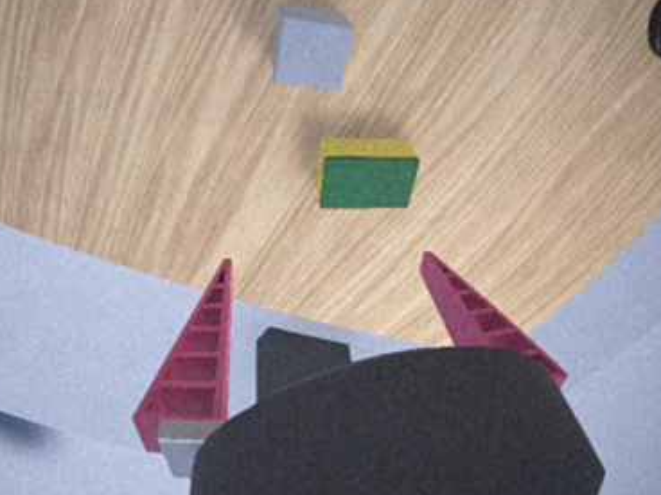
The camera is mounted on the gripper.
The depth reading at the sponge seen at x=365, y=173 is 41.3 cm.
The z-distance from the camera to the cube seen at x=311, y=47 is 29.7 cm.
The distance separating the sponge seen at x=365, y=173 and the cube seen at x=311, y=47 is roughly 14.9 cm.
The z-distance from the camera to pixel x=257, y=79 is 36.5 cm.
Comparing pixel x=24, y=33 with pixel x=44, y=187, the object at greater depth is pixel x=44, y=187.
